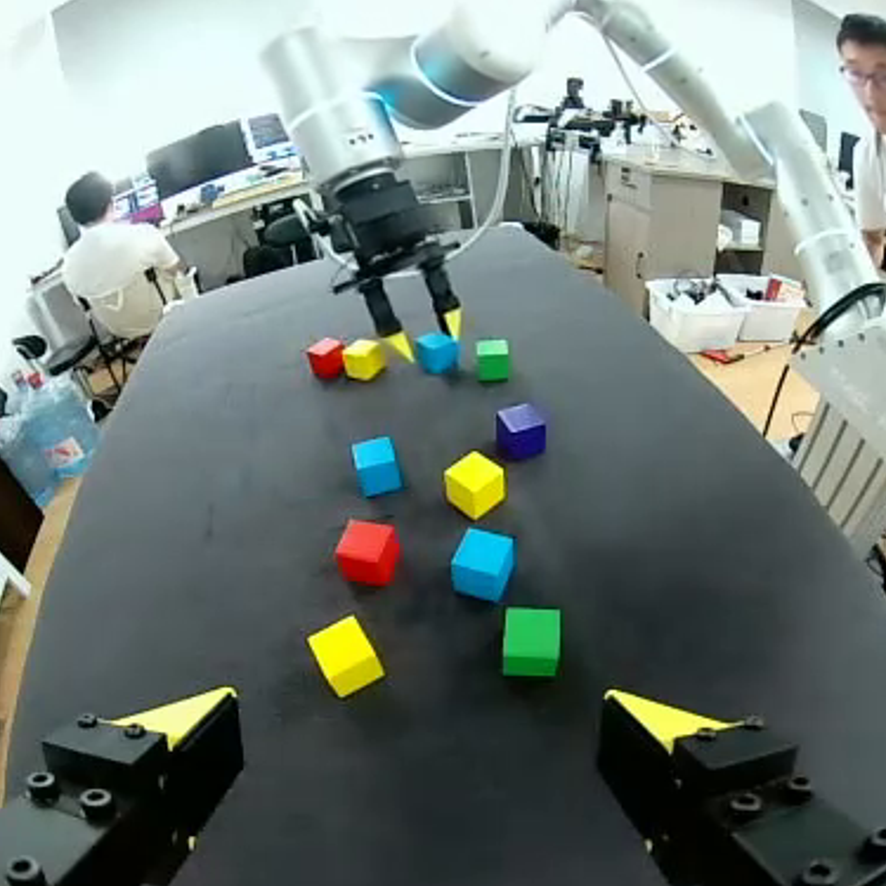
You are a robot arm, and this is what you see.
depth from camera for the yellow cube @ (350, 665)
~26.2 centimeters
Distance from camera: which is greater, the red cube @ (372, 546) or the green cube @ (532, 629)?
the red cube
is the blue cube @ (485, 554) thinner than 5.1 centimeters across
yep
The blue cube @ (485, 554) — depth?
~30.0 centimeters
